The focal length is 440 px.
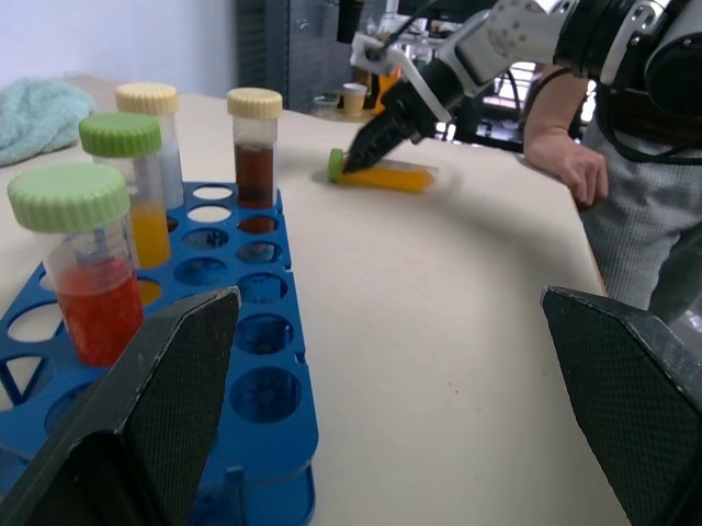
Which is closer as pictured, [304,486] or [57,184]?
[57,184]

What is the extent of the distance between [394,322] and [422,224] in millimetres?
148

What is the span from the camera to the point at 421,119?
0.417 metres

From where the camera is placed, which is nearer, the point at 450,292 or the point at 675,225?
the point at 450,292

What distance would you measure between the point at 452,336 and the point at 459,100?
251 mm

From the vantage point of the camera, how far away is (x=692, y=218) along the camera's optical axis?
2.414 feet

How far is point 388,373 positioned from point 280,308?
0.073 metres

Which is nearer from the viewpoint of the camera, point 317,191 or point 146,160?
point 146,160

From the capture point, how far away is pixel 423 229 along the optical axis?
390 millimetres

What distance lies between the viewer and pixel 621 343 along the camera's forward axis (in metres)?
0.072

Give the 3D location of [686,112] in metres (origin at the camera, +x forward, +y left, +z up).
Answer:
(0.288, -0.227, 0.105)

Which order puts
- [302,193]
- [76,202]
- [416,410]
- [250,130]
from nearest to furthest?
[76,202] < [416,410] < [250,130] < [302,193]

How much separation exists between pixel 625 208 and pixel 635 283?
144 millimetres

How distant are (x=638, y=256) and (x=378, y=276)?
0.668 m

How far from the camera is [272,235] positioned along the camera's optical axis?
0.270m

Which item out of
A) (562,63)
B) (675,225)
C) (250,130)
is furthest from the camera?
(675,225)

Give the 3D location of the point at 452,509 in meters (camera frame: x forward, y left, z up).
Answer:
(0.179, -0.043, -0.101)

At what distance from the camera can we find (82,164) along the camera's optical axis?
0.502ft

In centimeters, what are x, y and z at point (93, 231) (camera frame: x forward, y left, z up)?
(14.1, 8.4, 1.2)

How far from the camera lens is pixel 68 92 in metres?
0.488

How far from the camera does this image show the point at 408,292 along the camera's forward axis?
0.307m

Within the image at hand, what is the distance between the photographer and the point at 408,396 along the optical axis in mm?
227
